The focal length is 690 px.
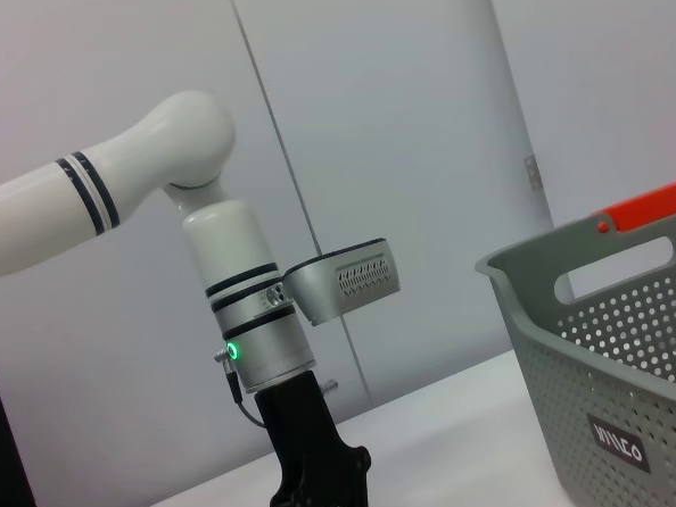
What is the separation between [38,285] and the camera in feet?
2.56

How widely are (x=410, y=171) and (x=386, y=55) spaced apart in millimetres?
142

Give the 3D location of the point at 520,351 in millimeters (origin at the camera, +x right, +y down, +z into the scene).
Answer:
(132, 71, 500)

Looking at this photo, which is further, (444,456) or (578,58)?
(578,58)

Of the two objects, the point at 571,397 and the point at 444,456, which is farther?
the point at 444,456

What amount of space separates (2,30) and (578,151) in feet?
2.18

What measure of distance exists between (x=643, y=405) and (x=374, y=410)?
1.642 feet

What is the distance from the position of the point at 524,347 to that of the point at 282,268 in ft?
1.33

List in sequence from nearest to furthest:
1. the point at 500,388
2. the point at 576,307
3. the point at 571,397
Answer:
the point at 571,397 → the point at 576,307 → the point at 500,388

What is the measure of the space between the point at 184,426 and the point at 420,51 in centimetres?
53.3

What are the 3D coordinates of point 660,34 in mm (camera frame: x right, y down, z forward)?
(349, -237, 748)

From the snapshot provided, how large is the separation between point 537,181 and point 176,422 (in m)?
0.54

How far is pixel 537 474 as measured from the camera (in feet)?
1.89

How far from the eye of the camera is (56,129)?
0.77 meters

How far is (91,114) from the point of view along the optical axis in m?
0.77

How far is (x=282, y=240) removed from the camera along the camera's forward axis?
834mm

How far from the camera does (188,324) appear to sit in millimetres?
819

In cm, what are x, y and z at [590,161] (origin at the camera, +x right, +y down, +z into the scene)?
(30.3, -11.0, 83.1)

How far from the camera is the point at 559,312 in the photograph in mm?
578

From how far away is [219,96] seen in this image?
798 millimetres

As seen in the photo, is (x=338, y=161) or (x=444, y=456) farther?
(x=338, y=161)

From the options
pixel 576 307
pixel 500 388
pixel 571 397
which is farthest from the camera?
pixel 500 388

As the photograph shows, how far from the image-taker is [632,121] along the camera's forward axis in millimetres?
793
